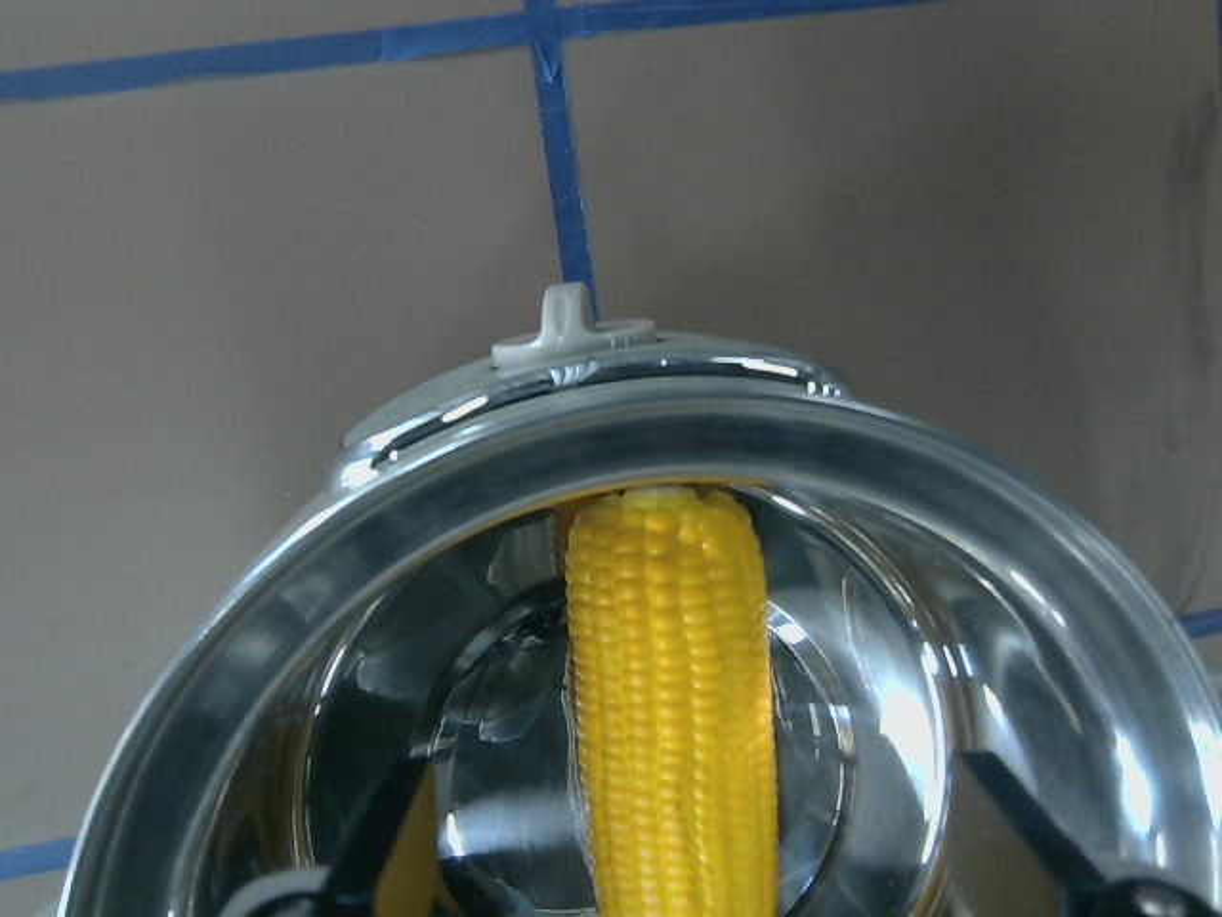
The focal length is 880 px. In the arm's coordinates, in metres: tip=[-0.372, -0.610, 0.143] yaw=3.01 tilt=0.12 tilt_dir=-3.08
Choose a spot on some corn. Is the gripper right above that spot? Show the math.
Corn: pixel (669, 629)
Spot straight below the gripper: (644, 686)
Gap right in the picture ≈ 0.006 m
Gap up in the picture ≈ 0.015 m
Picture right, in the arm's axes = (cos(yaw), sin(yaw)) = (cos(3.01), sin(3.01)) = (-0.991, 0.131)
Picture up, in the arm's axes = (-sin(yaw), cos(yaw)) = (-0.131, -0.991)
Move = gap right × picture right + gap up × picture up = 0.006 × (-0.991, 0.131) + 0.015 × (-0.131, -0.991) = (-0.008, -0.014) m
Goal = tip + move = (-0.372, -0.610) + (-0.008, -0.014) = (-0.380, -0.624) m
Length of the move = √((-0.008)² + (-0.014)²) = 0.016 m
Lined up (within 0.02 m)? 0.016 < 0.02, so yes
